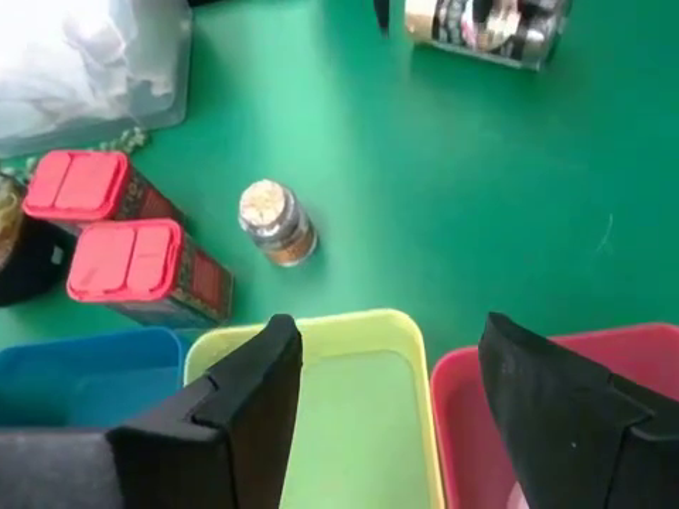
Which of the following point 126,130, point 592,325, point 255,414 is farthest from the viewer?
point 126,130

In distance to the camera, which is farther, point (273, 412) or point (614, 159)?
point (614, 159)

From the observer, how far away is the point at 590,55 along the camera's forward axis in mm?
337

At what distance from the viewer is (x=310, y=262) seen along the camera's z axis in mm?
305

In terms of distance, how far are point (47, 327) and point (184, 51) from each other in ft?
0.812

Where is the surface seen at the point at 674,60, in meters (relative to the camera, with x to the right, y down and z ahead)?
(0.242, -0.141, 0.327)

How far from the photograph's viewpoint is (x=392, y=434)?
25.8 cm

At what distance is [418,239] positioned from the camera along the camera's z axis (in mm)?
301

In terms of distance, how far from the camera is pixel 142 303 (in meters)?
0.233

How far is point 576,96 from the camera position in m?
0.326

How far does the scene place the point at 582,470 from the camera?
0.065 m

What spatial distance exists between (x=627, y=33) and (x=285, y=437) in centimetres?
39.7

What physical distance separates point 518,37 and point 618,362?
208mm

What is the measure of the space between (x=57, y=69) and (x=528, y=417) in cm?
33.9

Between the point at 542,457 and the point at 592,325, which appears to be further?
the point at 592,325

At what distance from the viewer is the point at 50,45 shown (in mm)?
290

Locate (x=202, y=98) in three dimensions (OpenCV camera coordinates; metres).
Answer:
(-0.113, -0.129, 0.382)
